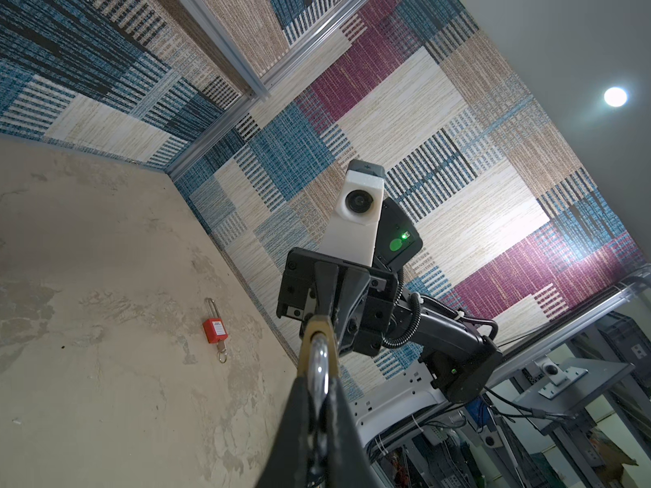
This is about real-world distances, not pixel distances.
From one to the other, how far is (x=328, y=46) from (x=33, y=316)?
0.851m

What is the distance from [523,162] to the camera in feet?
2.405

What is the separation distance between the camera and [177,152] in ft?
2.703

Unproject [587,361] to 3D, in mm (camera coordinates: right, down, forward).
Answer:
(696, 292, 750)

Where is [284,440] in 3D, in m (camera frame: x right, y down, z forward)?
(-0.010, 0.044, 0.067)

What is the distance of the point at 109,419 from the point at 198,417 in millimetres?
140

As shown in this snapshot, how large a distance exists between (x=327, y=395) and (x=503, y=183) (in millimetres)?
842

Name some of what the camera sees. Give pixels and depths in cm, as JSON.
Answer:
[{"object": "shackle", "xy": [321, 362], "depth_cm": 9.3}, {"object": "small plastic padlock", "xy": [215, 330], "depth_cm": 57.9}]

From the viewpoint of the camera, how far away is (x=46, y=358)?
1.079 feet

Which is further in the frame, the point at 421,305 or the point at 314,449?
the point at 421,305

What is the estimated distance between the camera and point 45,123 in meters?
0.502

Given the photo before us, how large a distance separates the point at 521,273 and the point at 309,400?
2.879ft

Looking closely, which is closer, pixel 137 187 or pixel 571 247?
pixel 137 187

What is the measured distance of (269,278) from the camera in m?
0.876

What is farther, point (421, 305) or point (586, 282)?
point (586, 282)

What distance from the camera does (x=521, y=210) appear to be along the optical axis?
0.748m

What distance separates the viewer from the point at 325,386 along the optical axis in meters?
0.086

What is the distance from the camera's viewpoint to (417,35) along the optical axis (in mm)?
742
